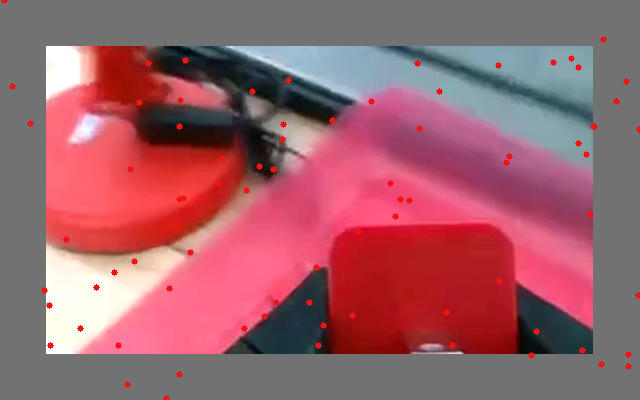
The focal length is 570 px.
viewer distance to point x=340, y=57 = 208.6 centimetres
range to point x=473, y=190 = 37.3 centimetres
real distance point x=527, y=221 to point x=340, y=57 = 181.2 centimetres
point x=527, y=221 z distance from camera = 35.6 centimetres
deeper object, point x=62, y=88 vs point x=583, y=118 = Point x=583, y=118
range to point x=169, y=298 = 25.3 centimetres
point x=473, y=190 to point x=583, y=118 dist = 172.6 centimetres
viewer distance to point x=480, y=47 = 216.1 centimetres
